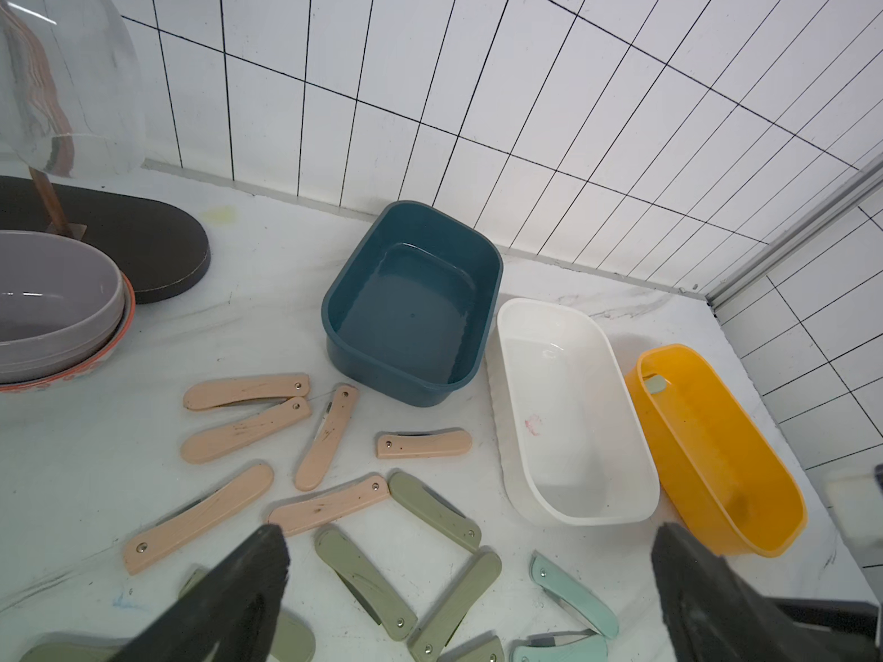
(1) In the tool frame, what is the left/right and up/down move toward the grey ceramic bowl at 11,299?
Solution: Left by 33 cm and down by 2 cm
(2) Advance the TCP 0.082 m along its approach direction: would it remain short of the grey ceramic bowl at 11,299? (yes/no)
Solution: Yes
